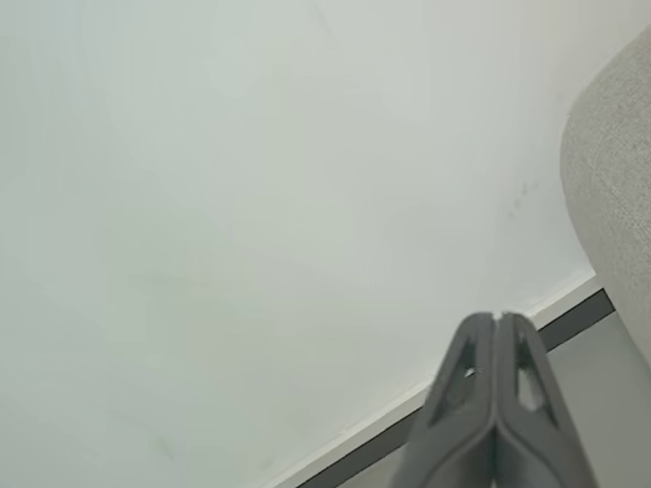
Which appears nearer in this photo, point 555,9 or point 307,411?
point 555,9

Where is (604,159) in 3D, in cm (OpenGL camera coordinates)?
(17.3, 5.4, -36.0)

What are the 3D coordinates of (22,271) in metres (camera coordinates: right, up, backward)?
(-0.298, -0.028, -0.724)

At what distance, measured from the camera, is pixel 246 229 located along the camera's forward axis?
2.234ft

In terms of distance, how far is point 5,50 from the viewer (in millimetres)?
610

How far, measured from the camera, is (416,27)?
1.845 feet

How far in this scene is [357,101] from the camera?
1.975 ft

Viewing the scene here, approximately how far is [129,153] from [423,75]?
11.30 inches

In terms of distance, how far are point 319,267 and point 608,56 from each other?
0.38 m

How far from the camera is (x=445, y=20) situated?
55.6 centimetres

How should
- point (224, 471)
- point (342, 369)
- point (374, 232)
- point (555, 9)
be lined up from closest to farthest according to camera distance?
point (555, 9), point (374, 232), point (342, 369), point (224, 471)

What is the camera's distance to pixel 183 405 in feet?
2.66

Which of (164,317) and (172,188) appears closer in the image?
(172,188)

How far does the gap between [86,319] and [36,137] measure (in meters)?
0.21

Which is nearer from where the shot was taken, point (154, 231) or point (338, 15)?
point (338, 15)

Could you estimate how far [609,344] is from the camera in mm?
659

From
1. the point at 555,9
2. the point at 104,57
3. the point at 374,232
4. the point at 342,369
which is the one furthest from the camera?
the point at 342,369

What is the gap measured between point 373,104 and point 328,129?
1.98 inches

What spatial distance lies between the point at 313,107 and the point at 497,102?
0.18 m

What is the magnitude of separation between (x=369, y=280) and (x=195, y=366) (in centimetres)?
23.1

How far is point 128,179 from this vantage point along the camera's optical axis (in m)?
0.66

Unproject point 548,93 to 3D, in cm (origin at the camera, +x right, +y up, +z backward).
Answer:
(21.7, 15.1, -57.8)

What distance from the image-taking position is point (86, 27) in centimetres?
59.3
